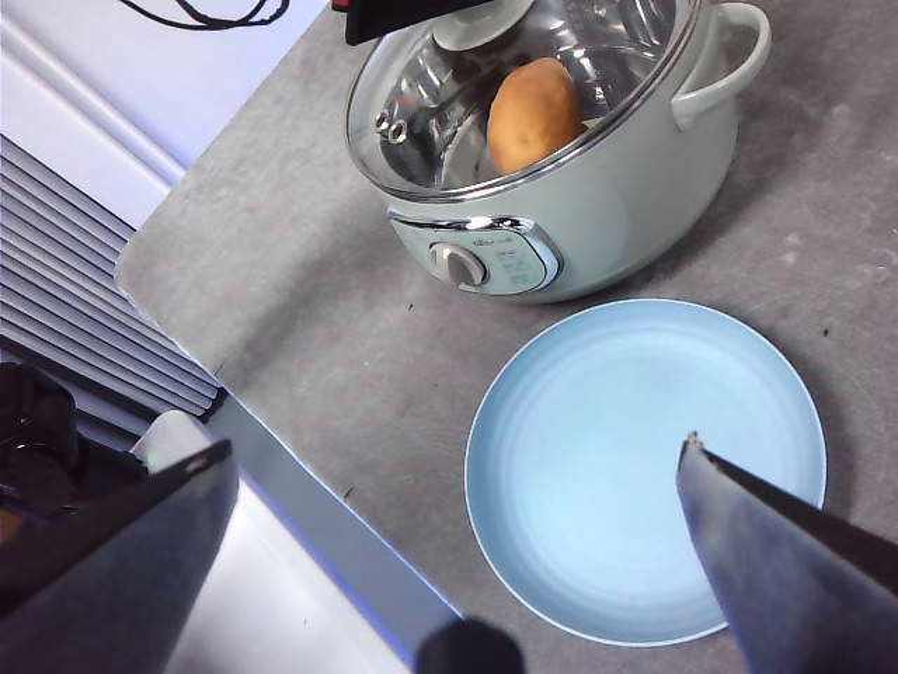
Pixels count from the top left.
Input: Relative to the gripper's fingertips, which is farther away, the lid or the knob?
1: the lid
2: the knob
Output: 1: the lid
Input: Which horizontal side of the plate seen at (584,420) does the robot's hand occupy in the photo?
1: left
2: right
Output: 1: left
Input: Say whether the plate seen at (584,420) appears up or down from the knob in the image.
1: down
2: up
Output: 1: down
